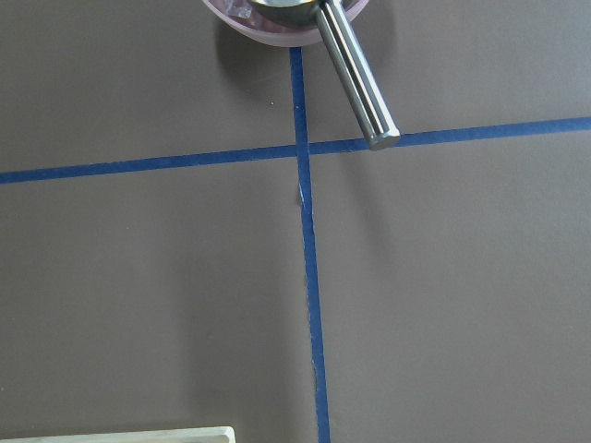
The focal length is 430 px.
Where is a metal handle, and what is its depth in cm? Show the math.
Location: (380, 131)
Edge pixels: (340, 81), (369, 68)
Span in pixels = √((369 − 340)² + (81 − 68)²) = 32 px
Physical span ≈ 1.8 cm
Distance from the camera = focal length × physical span ÷ span in pixels = 430 × 1.8 ÷ 32 = 24.2 cm
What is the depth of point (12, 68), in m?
0.382
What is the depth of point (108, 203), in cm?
37.3
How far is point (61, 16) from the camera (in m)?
0.377
